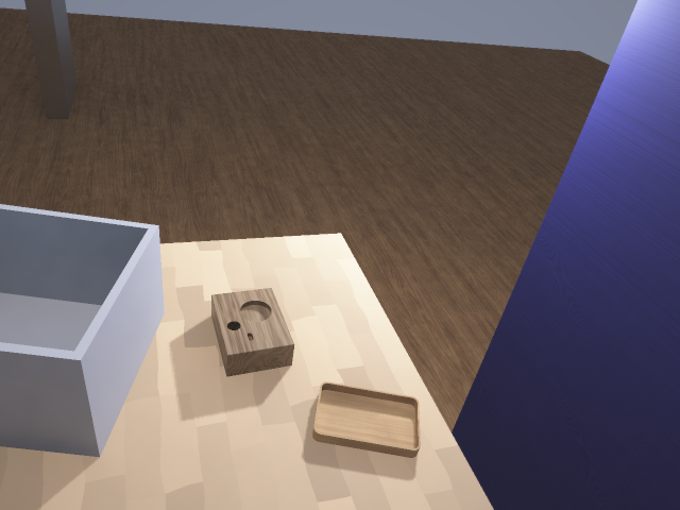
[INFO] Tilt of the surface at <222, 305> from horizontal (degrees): 0°
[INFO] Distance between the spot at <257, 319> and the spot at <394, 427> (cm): 17 centimeters
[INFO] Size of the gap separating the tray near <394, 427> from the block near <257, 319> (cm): 4 centimeters
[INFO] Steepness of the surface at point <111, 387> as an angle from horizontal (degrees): 90°
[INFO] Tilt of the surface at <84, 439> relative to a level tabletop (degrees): 90°
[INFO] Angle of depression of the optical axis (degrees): 35°
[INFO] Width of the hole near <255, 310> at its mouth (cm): 3 centimeters
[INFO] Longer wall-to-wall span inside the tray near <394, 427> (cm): 9 centimeters
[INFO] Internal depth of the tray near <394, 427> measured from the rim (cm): 1 centimeter
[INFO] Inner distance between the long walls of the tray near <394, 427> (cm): 5 centimeters
